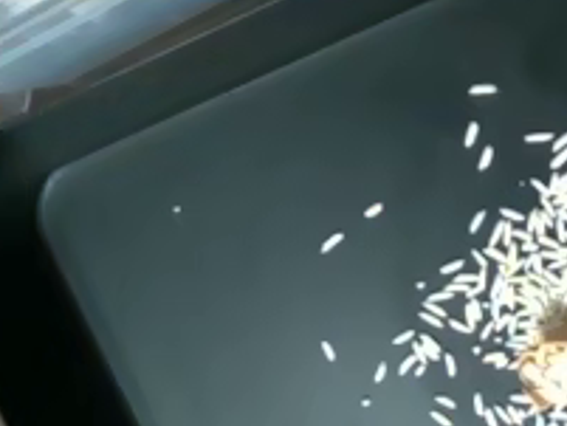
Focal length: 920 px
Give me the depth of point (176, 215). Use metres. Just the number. 0.253
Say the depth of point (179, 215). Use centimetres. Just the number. 25.3
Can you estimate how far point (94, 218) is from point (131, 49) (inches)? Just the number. 2.1
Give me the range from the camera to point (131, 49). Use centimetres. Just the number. 22.9
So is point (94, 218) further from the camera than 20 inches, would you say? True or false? false
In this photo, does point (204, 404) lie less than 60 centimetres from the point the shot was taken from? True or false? true
